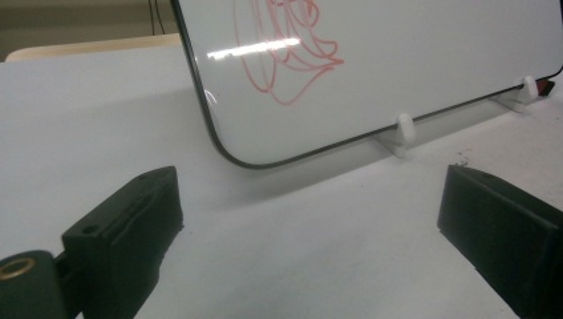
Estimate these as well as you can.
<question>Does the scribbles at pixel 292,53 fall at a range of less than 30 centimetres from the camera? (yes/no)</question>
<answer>yes</answer>
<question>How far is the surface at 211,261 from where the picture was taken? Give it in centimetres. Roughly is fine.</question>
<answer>roughly 16 centimetres</answer>
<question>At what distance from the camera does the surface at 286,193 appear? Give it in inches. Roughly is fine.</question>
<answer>roughly 8 inches</answer>
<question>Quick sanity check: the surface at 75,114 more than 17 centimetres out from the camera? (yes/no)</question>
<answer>yes</answer>
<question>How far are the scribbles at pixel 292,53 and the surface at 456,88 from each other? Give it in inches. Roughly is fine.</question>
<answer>roughly 6 inches</answer>
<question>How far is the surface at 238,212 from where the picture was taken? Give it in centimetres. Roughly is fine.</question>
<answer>roughly 19 centimetres</answer>
